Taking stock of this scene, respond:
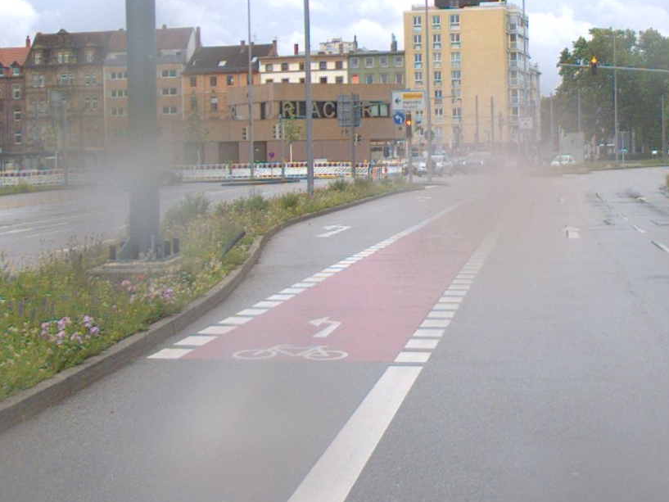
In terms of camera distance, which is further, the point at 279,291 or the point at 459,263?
the point at 459,263

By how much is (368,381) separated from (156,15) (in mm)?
7126

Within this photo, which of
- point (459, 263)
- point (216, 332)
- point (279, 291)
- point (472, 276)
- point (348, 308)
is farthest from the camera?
point (459, 263)

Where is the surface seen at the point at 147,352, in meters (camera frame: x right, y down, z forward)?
(-1.44, 0.75, 10.62)

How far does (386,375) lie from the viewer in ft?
31.3

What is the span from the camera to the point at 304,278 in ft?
56.9

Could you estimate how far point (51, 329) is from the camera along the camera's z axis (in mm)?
10158

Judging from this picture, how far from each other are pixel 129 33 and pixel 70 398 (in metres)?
7.25

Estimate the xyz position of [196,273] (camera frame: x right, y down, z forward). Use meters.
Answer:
(-1.48, 0.23, 14.73)

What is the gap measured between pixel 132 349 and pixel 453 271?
27.3ft

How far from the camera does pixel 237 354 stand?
1063 cm

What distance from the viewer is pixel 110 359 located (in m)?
9.73

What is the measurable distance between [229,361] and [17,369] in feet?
7.03

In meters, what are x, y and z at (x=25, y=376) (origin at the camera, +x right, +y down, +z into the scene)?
(-1.94, 0.75, 8.72)

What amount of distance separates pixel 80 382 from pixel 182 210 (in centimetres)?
1782

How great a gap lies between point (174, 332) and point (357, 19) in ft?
175

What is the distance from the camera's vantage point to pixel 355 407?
27.6 feet

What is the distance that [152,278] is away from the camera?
13165 mm

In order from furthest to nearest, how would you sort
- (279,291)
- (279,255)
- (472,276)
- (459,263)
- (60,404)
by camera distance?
(279,255) → (459,263) → (472,276) → (279,291) → (60,404)

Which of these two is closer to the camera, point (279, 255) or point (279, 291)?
point (279, 291)

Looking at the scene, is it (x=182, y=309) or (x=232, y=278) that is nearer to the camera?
(x=182, y=309)

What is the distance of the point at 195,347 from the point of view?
11.0 meters

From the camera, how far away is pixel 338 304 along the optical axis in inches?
556
